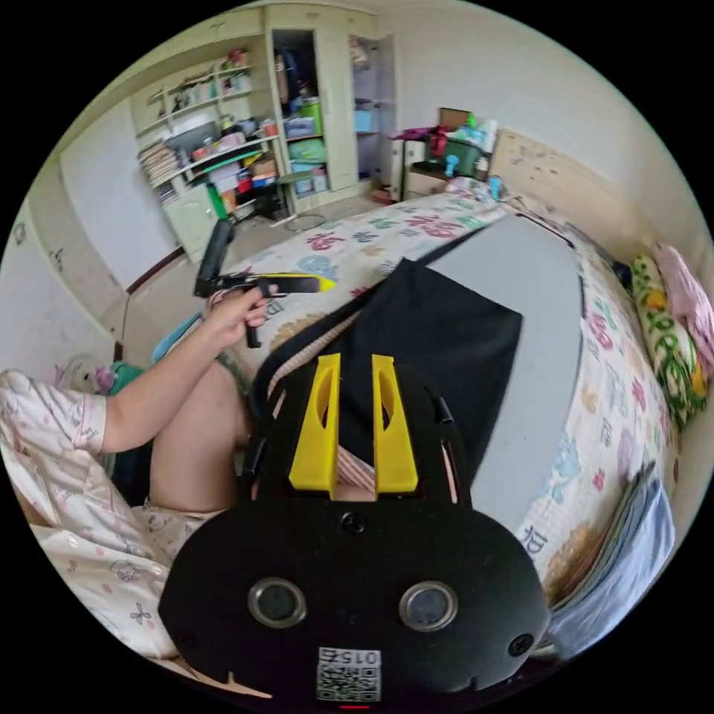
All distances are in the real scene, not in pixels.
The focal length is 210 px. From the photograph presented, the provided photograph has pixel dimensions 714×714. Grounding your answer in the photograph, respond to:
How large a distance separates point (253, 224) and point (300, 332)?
287.9 cm

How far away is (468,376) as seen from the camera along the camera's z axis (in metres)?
0.38

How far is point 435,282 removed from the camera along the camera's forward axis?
20.50 inches

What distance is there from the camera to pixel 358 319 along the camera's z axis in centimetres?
46.6

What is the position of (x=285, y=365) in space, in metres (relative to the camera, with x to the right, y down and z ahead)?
(-0.147, 0.003, 0.417)

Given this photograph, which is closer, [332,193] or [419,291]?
[419,291]

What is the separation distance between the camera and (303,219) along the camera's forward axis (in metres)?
2.19

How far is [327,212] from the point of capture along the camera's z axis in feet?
7.34

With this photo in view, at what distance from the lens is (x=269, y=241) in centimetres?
195.0

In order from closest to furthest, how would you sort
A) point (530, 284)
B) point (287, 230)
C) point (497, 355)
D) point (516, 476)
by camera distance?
point (516, 476)
point (497, 355)
point (530, 284)
point (287, 230)

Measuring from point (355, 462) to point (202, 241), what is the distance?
9.073 feet

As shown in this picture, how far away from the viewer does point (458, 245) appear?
2.253 feet

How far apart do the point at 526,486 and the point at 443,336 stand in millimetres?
343

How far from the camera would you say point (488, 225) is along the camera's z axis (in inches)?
33.14

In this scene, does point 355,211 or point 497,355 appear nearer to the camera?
point 497,355

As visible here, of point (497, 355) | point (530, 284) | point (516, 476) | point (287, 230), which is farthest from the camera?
point (287, 230)

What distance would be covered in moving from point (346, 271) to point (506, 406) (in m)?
0.55

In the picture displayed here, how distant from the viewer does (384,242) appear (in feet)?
2.30

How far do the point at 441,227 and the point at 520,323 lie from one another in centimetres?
63.9

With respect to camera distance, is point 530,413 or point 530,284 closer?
point 530,413

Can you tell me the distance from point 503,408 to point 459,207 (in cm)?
127.1

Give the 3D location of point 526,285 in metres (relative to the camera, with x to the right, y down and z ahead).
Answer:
(0.577, -0.268, 0.554)

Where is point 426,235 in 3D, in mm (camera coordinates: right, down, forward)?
(281, -522, 742)
